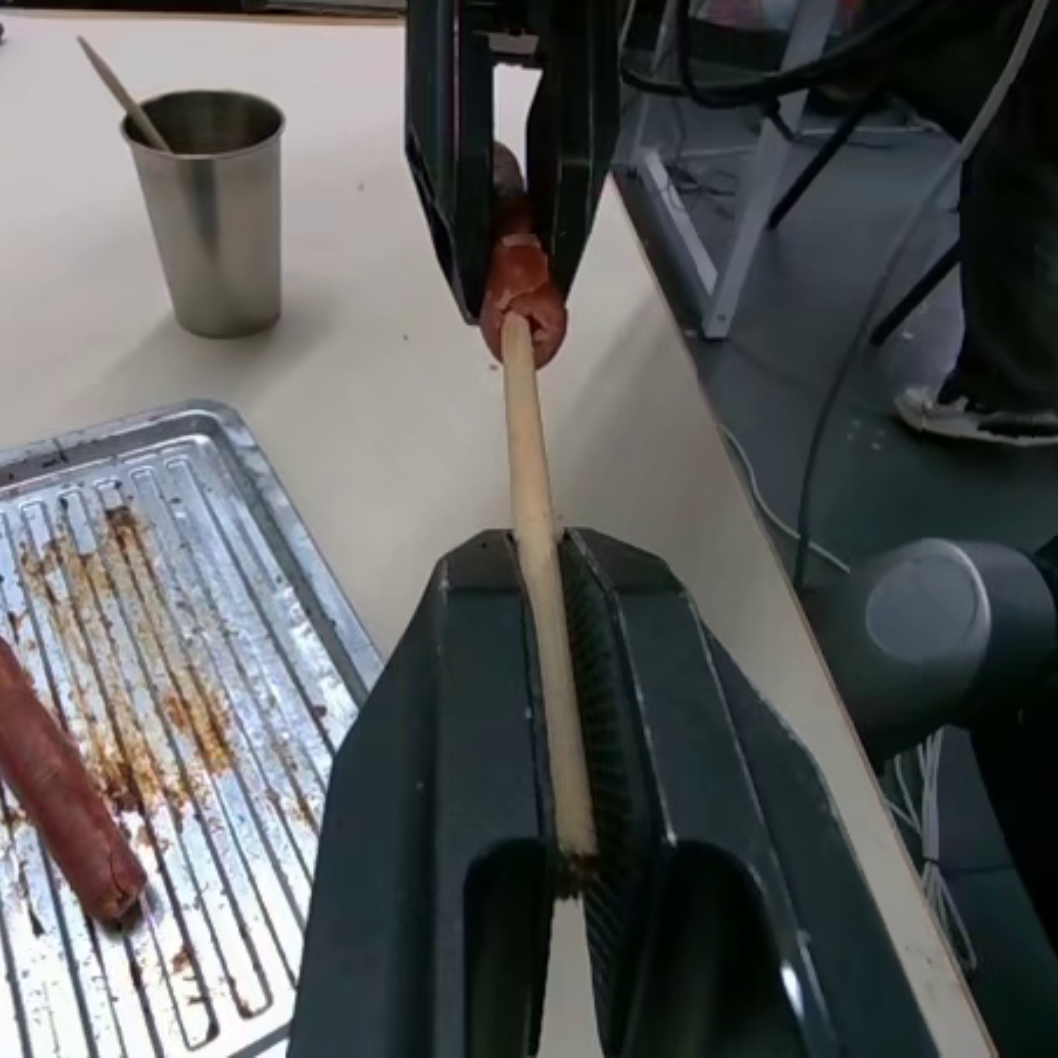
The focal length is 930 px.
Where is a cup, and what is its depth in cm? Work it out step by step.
Position in the image: (209, 190)
Endpoints: (203, 92), (203, 333)
Span in the image = 333 - 92 = 241 px
True span ≈ 10.1 cm
Distance from the camera = focal length · true span / span in the image = 930 · 10.1 / 241 = 39.0 cm
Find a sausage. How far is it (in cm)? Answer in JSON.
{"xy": [33, 752], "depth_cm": 24.0}
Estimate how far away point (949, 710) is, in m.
0.46
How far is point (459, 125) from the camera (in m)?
0.15
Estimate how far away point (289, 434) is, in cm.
36.6
